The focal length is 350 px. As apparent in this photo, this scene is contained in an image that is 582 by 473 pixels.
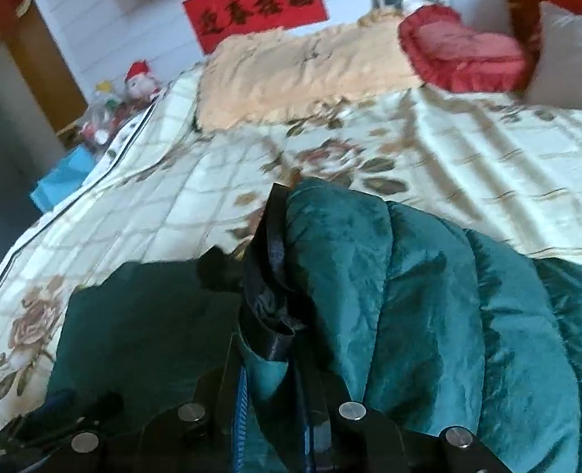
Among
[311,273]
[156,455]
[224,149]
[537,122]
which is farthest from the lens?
[224,149]

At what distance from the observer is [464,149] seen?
1.500 ft

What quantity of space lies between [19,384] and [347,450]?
21.56 inches

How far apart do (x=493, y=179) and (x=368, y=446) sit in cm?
42.6

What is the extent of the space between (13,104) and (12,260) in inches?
54.70

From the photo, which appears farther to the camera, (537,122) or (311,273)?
(537,122)

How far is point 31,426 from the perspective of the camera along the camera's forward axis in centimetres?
22.6

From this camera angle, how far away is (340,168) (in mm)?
519

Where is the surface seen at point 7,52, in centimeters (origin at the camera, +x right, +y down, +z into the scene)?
(-143.1, -99.8, 115.5)

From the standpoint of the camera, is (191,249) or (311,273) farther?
(191,249)

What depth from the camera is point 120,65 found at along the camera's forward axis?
1221mm

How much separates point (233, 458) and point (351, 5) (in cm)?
125.0

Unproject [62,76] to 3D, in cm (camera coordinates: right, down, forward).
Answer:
(-106.4, -79.2, 127.0)

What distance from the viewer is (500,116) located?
1.687 ft

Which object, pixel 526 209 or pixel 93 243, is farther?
pixel 93 243

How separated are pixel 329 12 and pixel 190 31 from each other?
1.690 ft

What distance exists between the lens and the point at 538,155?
399mm

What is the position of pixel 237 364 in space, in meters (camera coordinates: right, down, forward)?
(-0.015, 0.035, 0.091)

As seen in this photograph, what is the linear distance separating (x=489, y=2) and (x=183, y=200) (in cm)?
114.2

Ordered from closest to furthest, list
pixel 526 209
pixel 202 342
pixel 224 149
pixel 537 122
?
1. pixel 202 342
2. pixel 526 209
3. pixel 537 122
4. pixel 224 149

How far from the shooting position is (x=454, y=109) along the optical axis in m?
0.600

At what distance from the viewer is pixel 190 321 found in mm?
316

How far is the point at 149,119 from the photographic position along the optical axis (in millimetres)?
1023
